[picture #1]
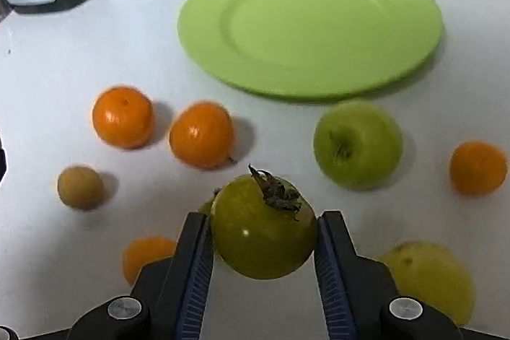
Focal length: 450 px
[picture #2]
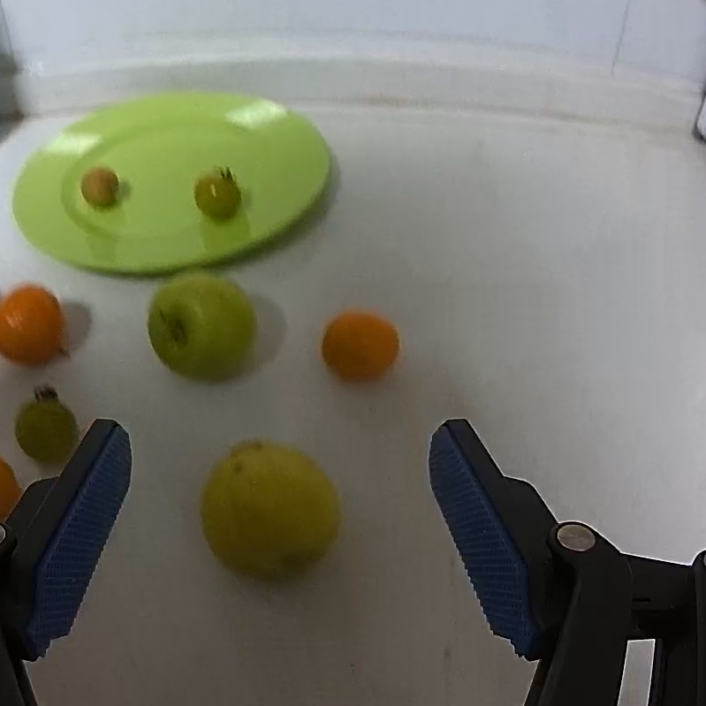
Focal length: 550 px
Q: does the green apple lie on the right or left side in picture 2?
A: left
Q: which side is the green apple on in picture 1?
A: right
